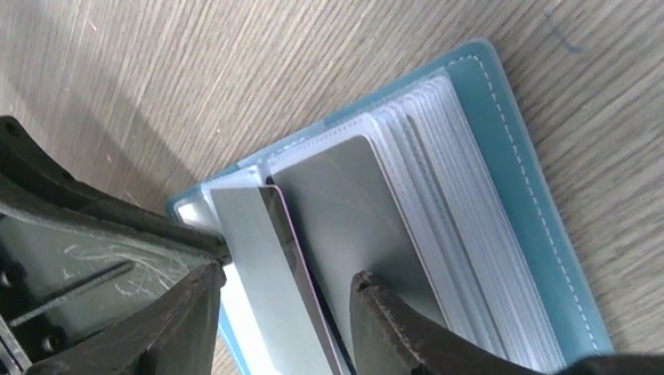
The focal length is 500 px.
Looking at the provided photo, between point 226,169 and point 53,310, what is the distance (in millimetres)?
86

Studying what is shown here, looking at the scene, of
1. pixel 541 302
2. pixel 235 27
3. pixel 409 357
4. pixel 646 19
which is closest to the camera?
pixel 409 357

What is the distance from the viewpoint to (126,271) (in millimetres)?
180

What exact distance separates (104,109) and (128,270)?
9.4cm

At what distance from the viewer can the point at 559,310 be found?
0.461ft

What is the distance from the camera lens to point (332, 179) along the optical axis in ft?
0.470

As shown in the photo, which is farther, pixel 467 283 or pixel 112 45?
pixel 112 45

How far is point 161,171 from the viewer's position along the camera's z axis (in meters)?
0.224

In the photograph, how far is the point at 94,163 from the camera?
251mm

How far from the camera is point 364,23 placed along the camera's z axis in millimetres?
154

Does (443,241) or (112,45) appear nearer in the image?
(443,241)

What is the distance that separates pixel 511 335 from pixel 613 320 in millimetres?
29

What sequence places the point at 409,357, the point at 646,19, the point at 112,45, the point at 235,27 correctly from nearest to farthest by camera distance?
the point at 409,357 < the point at 646,19 < the point at 235,27 < the point at 112,45

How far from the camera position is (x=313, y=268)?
16.6cm

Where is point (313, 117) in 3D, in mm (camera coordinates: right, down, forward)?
(-7, -24, 173)

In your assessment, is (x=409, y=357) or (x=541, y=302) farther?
(x=541, y=302)

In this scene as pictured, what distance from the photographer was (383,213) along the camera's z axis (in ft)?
0.437

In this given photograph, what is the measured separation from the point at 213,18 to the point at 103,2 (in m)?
0.065

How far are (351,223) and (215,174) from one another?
0.078 meters

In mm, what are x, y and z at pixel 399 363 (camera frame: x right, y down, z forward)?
(11, 29, 80)

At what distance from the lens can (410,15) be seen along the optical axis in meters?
0.146

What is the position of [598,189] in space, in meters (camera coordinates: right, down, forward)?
(0.069, 0.001, 0.133)

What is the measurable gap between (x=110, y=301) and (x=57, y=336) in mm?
24
